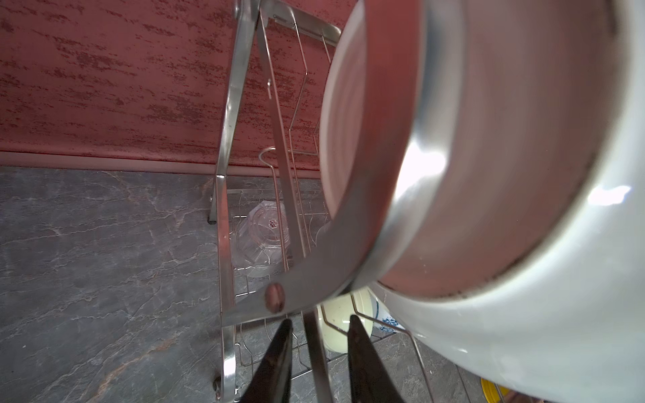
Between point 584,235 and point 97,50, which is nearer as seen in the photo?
point 584,235

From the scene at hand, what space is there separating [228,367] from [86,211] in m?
0.301

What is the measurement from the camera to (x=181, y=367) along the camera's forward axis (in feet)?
0.997

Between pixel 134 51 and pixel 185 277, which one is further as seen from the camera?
pixel 185 277

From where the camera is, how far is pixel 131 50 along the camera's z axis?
0.250 metres

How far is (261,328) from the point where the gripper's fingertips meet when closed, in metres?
0.321

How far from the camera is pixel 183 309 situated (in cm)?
33.1

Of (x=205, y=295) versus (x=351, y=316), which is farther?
(x=205, y=295)

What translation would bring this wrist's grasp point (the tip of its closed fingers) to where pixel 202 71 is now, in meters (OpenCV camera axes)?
(-0.147, -0.204, 0.193)

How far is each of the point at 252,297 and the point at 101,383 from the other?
0.309 m

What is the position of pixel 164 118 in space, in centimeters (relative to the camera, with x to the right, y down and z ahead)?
(-23.3, -11.4, 33.9)

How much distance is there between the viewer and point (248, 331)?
357 mm

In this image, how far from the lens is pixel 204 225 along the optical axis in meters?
0.392

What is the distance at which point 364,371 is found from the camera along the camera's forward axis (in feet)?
0.219

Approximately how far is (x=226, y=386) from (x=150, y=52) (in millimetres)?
342

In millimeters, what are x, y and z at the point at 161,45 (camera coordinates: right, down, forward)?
(-175, -160, 252)

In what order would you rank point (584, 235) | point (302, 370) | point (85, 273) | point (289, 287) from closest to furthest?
point (584, 235) < point (289, 287) < point (85, 273) < point (302, 370)

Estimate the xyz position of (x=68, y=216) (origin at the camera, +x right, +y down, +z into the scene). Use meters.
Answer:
(-0.348, 0.021, 0.314)

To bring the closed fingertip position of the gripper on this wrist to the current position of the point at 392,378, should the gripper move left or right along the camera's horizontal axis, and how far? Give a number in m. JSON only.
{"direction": "right", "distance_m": 0.141}

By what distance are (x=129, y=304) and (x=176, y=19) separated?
0.333 metres

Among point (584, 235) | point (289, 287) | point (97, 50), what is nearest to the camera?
point (584, 235)

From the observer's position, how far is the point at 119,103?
0.984 feet

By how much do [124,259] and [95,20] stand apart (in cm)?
27.0

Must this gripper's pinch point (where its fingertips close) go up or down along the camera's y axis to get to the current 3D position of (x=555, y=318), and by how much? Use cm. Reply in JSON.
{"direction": "up", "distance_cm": 2.3}

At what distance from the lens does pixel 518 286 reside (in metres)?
0.058

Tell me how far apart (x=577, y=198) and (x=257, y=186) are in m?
0.462

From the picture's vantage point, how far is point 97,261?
30.9cm
